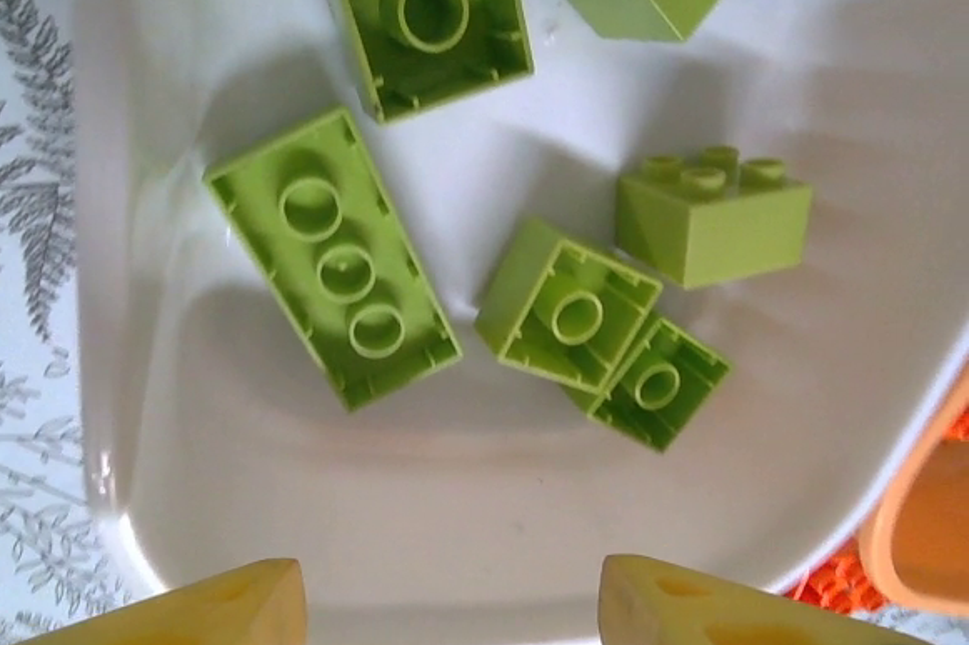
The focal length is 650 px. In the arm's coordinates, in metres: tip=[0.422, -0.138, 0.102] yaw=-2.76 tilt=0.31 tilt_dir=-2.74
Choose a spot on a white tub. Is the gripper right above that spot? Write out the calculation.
White tub: at (402, 522)
Spot straight below the gripper: (360, 371)
Error right in the image ~ 0.005 m
Error up in the image ~ -0.036 m
Image right, in the arm's axes = (cos(yaw), sin(yaw)) = (cos(-2.76), sin(-2.76)) = (-0.928, -0.372)
Image up, in the arm's axes = (-sin(yaw), cos(yaw)) = (0.372, -0.928)
Move = error right * image right + error up * image up = 0.005 * (-0.928, -0.372) + (-0.036) * (0.372, -0.928) = (-0.018, 0.032) m
Target = tip + move = (0.422, -0.138) + (-0.018, 0.032) = (0.404, -0.106) m
Length of the move = sqrt((-0.018)**2 + 0.032**2) = 0.037 m
Lined up (within 0.02 m)? 0.037 >= 0.02, so no
